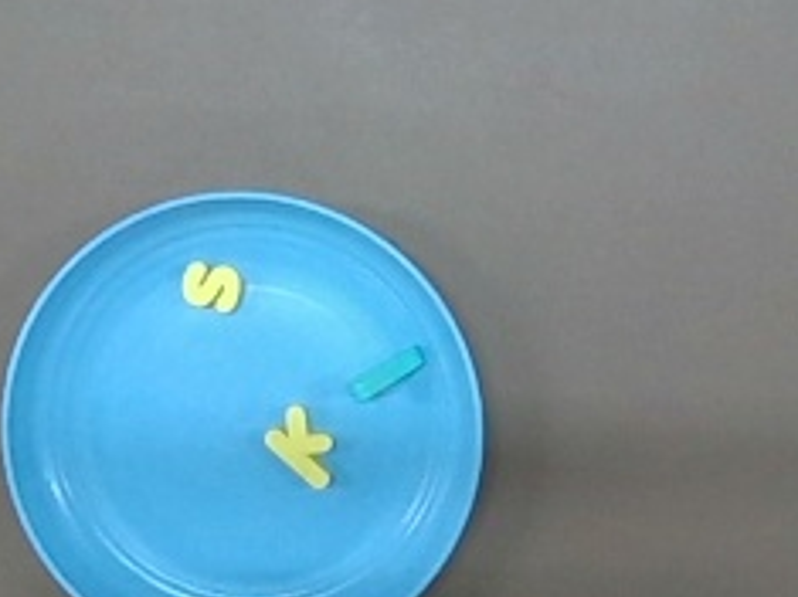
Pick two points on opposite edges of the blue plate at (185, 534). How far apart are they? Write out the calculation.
Actual size ≈ 19.5 cm
Edge pixels: (5, 430), (480, 430)
Size in the image = 480 - 5 = 475 px
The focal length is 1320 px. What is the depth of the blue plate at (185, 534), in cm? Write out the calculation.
Depth = focal length × actual size / size in the image = 1320 × 19.5 / 475 = 54.2 cm
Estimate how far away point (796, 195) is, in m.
0.551
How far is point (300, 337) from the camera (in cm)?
55.4
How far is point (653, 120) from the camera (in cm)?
55.0
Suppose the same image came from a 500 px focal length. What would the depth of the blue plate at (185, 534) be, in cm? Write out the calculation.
Depth = focal length × actual size / size in the image = 500 × 19.5 / 475 = 20.5 cm
